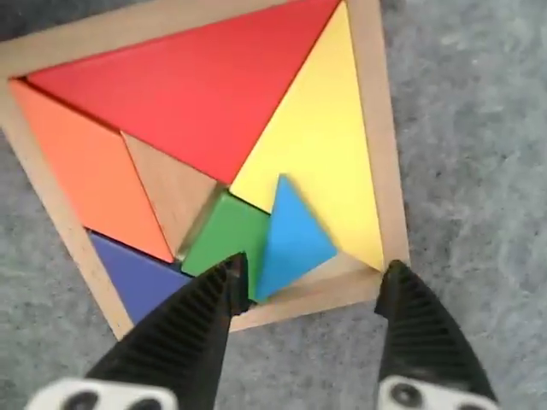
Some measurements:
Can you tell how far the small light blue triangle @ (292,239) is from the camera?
The distance between the lens and the small light blue triangle @ (292,239) is 145 millimeters.

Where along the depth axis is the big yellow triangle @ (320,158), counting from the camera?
The camera depth at the big yellow triangle @ (320,158) is 136 millimeters.

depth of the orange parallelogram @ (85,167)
Judging by eye, the orange parallelogram @ (85,167) is 132 millimeters from the camera.

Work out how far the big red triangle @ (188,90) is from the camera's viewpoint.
The distance from the camera to the big red triangle @ (188,90) is 125 millimeters.

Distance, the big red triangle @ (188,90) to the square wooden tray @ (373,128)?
The Euclidean distance from the big red triangle @ (188,90) to the square wooden tray @ (373,128) measures 63 millimeters.

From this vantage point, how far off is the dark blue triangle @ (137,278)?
Looking through the camera, the dark blue triangle @ (137,278) is about 151 millimeters away.

